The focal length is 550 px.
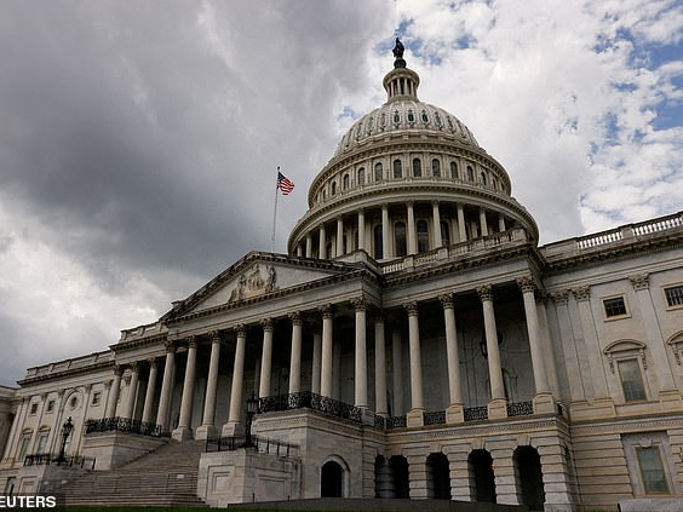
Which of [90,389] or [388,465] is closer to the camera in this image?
[388,465]

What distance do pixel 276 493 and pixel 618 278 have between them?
2269 cm

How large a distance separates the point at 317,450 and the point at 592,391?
15719mm

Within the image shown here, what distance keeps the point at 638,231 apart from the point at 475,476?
683 inches

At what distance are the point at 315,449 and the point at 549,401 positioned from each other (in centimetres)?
1232

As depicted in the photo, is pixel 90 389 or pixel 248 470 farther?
pixel 90 389

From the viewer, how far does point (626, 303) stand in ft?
103

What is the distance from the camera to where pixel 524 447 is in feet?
95.3

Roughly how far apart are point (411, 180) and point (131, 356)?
31.4 meters

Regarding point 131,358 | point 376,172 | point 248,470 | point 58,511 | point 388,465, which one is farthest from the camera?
point 376,172

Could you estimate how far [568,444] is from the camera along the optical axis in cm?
2904

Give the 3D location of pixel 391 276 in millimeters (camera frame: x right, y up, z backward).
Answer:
(3344, -1363, -36208)

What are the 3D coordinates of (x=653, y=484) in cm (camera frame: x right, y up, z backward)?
(1569, -1151, -2726)

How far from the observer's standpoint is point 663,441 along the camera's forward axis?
27.7 meters

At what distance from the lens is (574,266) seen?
110 ft

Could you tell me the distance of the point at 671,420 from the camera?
27713 mm

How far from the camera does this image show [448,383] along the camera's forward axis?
35.7 m

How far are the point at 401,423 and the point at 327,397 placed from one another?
4.83 meters

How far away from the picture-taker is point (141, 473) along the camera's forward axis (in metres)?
30.2

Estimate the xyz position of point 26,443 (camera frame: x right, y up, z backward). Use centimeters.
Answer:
(-3482, -2072, -6076)

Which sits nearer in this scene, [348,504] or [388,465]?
[348,504]

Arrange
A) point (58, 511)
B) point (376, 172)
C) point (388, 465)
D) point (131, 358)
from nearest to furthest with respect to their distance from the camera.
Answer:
point (58, 511) < point (388, 465) < point (131, 358) < point (376, 172)

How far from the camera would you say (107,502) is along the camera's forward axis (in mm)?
27286
